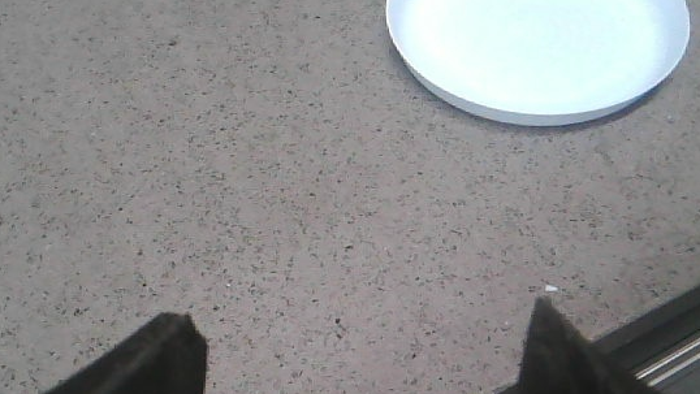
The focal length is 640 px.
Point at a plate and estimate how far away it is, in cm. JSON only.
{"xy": [527, 29], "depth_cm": 41.1}
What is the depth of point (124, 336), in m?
0.305
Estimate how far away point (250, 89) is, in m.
0.398
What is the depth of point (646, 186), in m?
0.341
